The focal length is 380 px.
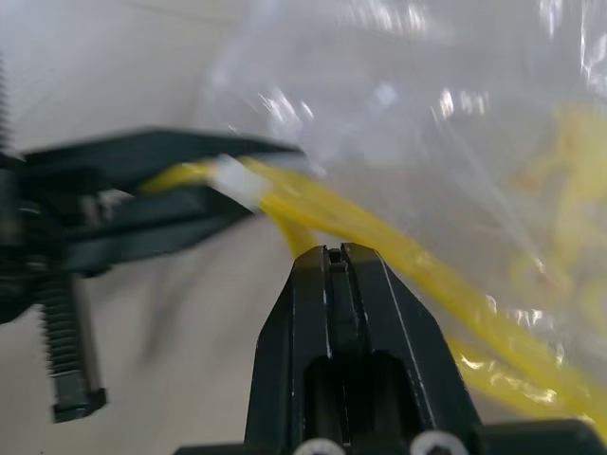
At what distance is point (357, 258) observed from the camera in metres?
0.079

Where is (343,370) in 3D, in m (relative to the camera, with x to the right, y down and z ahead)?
(0.008, 0.024, 0.062)

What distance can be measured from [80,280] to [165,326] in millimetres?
50

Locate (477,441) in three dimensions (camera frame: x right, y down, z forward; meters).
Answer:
(0.025, 0.030, 0.051)

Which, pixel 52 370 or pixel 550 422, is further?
pixel 52 370

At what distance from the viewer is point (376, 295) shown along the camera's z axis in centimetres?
6.9

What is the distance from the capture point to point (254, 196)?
0.096m

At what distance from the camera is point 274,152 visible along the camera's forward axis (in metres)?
0.109

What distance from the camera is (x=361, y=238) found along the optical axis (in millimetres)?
96

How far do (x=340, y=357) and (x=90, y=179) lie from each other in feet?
0.311

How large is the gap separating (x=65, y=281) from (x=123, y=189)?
0.120 feet

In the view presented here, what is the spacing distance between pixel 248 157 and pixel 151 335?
10.7cm

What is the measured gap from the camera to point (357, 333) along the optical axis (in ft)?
0.211

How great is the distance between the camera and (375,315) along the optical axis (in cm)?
6.6

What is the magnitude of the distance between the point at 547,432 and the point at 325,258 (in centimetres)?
4.7

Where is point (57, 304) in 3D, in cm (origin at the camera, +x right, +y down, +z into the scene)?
(-7.9, 2.5, 12.1)

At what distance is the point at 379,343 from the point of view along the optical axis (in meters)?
0.061

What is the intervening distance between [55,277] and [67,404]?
0.141 feet

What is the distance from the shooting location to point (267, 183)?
9.7 centimetres
